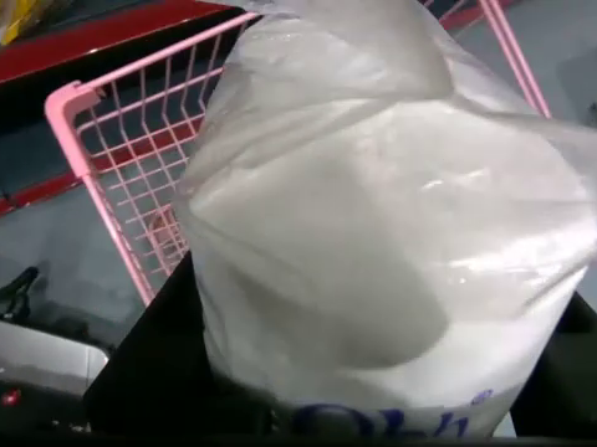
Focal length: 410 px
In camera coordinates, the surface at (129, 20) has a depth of 0.640 m.
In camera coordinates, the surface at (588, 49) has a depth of 1.355 m.
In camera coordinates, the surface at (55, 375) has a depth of 0.773 m.
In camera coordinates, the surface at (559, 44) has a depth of 1.329 m.
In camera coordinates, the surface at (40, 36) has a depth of 0.601 m.
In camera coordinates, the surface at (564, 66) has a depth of 1.328 m.
